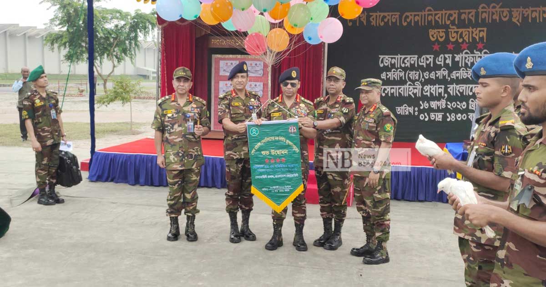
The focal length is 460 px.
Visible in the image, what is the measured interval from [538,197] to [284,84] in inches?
111

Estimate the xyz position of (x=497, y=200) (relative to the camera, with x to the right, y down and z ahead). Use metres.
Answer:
(1.15, 0.29, 2.35)

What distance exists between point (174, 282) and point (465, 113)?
6.18 m

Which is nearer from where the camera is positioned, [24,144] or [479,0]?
[479,0]

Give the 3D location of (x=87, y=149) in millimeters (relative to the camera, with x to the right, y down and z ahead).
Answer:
(-4223, 140, 10445)

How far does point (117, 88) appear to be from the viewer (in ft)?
42.7

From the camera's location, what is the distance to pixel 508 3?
24.5 ft

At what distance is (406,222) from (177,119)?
2.78 meters

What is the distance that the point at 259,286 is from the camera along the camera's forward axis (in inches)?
135

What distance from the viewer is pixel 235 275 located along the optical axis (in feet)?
12.0

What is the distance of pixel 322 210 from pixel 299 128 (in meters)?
0.84

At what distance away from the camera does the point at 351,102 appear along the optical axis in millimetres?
4148

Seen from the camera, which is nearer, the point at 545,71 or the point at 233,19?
the point at 545,71

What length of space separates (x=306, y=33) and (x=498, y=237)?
4794 millimetres

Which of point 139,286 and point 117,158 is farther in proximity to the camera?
point 117,158

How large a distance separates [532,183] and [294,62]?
266 inches

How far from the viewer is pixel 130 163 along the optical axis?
6.84 metres

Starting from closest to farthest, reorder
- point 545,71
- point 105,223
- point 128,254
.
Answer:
point 545,71 → point 128,254 → point 105,223

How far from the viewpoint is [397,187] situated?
621 cm

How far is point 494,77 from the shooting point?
2340 mm

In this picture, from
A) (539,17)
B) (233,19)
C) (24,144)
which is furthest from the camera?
(24,144)

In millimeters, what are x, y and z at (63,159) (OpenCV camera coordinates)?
(-2659, 205, 5820)

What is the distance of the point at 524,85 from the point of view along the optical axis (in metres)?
1.64
